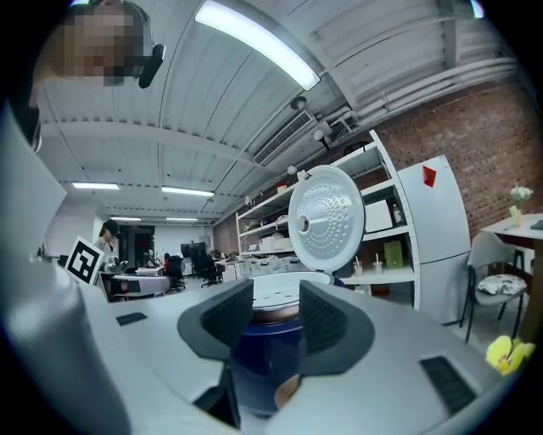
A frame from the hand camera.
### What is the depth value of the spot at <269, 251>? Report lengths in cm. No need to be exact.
203 centimeters from the camera.

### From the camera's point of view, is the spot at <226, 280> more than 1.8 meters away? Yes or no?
Yes.

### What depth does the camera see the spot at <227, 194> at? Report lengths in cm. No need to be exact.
I'd say 396 centimeters.

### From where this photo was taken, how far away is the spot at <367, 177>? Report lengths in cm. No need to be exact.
152 centimeters.

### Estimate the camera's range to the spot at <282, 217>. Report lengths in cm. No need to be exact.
Close to 193 centimeters.

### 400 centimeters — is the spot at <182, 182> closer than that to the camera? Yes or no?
Yes.

